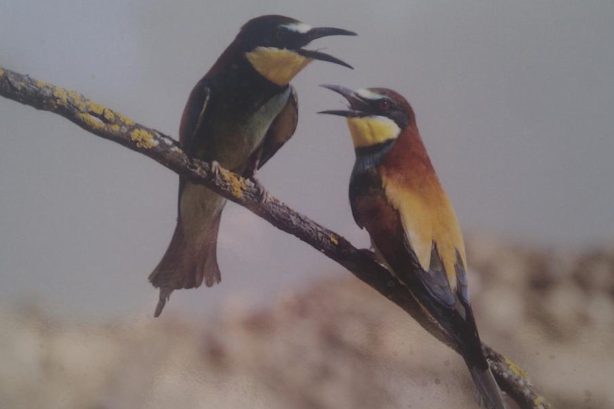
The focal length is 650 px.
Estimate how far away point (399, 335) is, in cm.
46.0
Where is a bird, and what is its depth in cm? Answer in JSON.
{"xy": [235, 133], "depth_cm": 45.5}
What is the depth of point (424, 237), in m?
0.443
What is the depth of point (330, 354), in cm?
46.1
